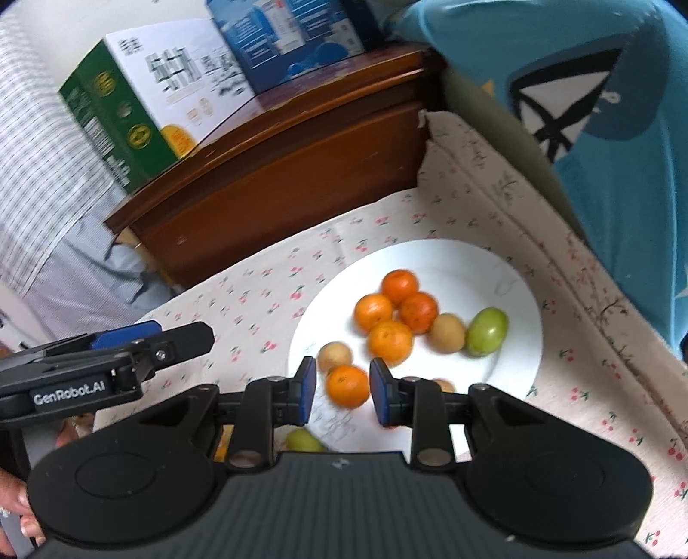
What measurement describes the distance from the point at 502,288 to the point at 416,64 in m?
0.241

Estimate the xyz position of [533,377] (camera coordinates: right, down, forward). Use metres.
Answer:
(0.126, 0.056, 0.175)

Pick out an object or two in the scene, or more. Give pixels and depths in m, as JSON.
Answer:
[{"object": "green fruit", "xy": [487, 331], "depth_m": 0.201}, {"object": "white plate", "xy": [473, 267], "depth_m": 0.261}]

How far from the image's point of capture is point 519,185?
0.194 metres

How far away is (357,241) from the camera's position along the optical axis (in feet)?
1.189

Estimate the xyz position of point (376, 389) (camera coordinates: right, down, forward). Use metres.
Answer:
(0.014, 0.037, 0.116)

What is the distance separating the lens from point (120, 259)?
56.7cm

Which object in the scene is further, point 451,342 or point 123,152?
point 123,152

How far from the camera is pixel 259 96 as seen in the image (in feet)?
1.589

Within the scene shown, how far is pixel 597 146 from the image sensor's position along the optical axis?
0.102 m

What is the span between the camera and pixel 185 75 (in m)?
0.337

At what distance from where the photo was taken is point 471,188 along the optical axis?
0.274 meters

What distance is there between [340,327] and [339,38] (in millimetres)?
447

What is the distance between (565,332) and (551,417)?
17.2 cm

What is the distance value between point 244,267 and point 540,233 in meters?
0.354

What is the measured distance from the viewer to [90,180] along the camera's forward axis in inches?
20.84

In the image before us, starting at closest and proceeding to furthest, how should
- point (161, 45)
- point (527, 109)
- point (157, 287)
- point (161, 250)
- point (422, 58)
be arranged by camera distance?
point (527, 109) → point (422, 58) → point (161, 45) → point (161, 250) → point (157, 287)

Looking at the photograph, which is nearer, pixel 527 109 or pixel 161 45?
pixel 527 109
